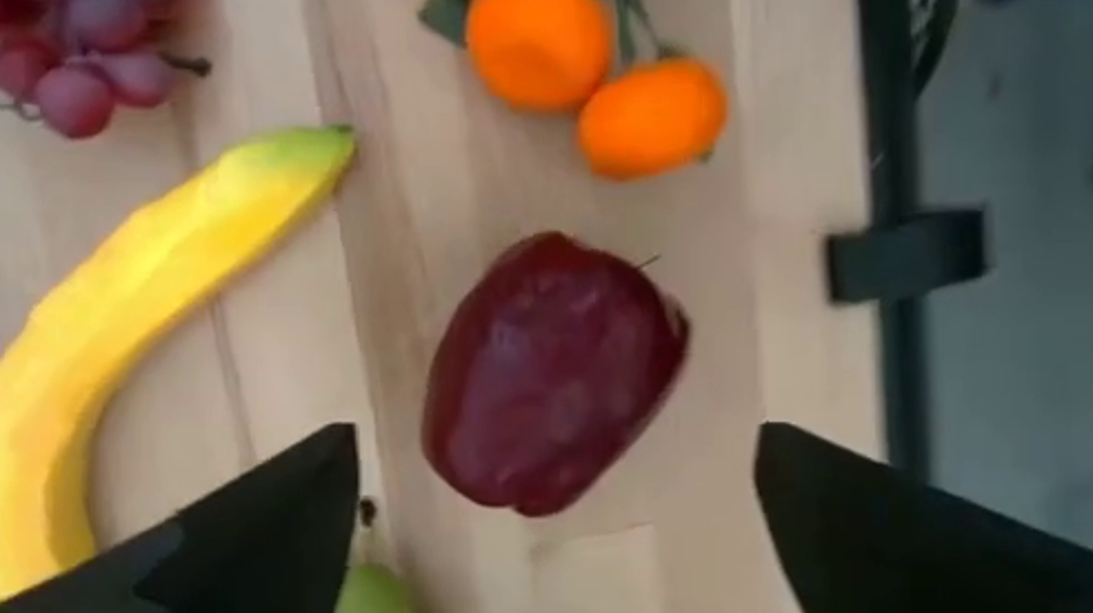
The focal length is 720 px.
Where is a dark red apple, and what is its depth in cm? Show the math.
Location: (552, 374)
Endpoints: (466, 496), (623, 260)
Size in pixels = sqrt((623 - 466)**2 + (496 - 260)**2) = 283 px
Physical size ~ 7.9 cm
Depth = focal length * physical size / size in pixels = 720 * 7.9 / 283 = 20.1 cm
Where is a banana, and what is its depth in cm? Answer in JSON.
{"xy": [81, 354], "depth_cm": 20.7}
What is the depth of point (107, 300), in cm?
20.5
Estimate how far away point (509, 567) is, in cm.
25.9
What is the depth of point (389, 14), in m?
0.23
